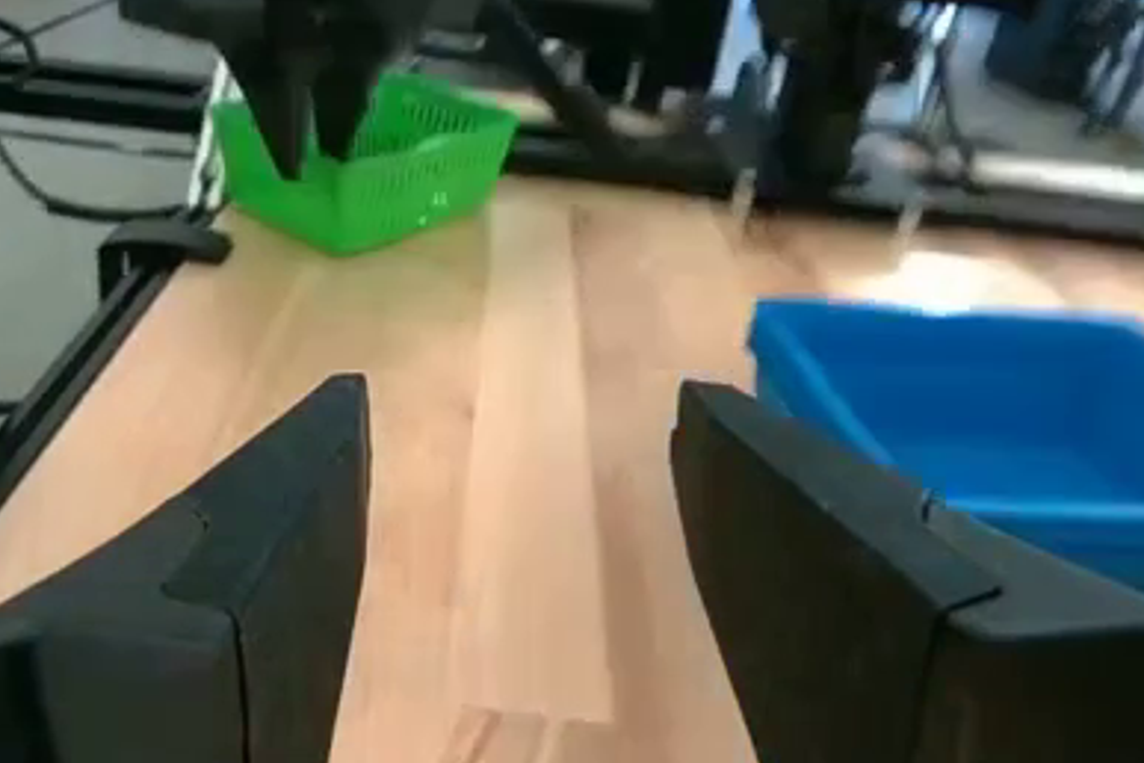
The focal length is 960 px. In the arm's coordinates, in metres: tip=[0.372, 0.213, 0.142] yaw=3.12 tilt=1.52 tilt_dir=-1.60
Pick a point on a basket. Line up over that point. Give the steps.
Basket: at (376, 175)
Spot straight below the gripper: below the picture
Error right in the picture ≈ -0.033 m
Error up in the picture ≈ 0.358 m
Picture right, in the arm's axes = (cos(yaw), sin(yaw)) = (cos(3.12), sin(3.12)) = (-1.000, 0.022)
Picture up, in the arm's axes = (-sin(yaw), cos(yaw)) = (-0.022, -1.000)
Move = error right · picture right + error up · picture up = -0.033 · (-1.000, 0.022) + 0.358 · (-0.022, -1.000) = (0.025, -0.359) m
New position = tip + move = (0.372, 0.213) + (0.025, -0.359) = (0.397, -0.146) m
Length of the move = √(0.025² + (-0.359)²) = 0.360 m
Lined up before the move (within 0.02 m)? 0.360 ≥ 0.02, so no
